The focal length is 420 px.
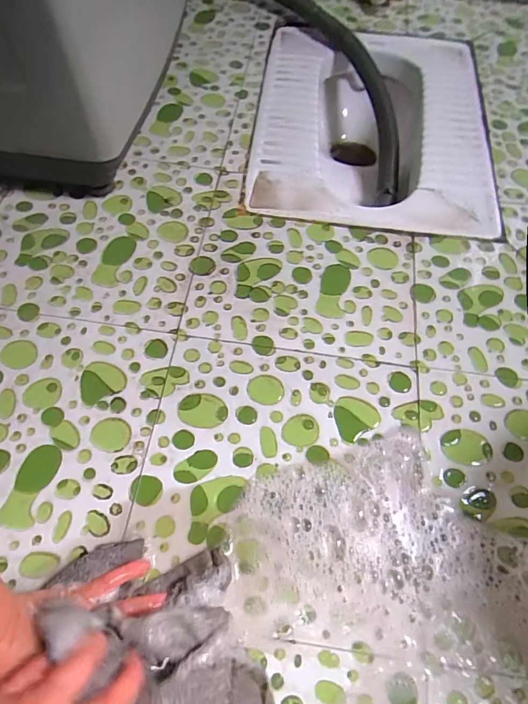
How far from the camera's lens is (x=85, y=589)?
38.0 centimetres

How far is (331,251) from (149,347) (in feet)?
0.94

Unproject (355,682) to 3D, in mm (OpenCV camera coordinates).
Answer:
(81, 294, 376)

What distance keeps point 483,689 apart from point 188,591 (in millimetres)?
276

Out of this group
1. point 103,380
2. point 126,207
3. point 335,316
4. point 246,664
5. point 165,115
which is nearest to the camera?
point 246,664

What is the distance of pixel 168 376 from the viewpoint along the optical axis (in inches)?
19.83

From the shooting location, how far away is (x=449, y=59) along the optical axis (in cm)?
84.1

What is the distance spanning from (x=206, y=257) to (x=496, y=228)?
0.43 meters

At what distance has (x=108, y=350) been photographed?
0.52m

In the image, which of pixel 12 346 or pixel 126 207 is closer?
pixel 12 346

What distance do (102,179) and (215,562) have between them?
1.670ft

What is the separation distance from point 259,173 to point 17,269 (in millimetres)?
384

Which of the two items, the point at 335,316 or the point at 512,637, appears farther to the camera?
the point at 335,316

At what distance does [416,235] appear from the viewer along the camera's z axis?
2.046 feet

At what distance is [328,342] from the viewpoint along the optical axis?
53.4 centimetres

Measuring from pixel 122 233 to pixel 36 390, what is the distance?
248 mm

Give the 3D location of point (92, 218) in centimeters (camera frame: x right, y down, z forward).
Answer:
(-24.6, -19.2, 60.8)

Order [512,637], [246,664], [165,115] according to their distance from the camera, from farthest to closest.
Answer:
[165,115], [512,637], [246,664]

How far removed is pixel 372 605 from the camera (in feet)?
1.31

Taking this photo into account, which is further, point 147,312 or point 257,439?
point 147,312

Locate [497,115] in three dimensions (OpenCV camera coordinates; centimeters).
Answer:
(41.8, -42.4, 75.8)

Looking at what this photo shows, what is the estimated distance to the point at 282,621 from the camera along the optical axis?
1.294 ft

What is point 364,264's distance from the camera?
1.939ft
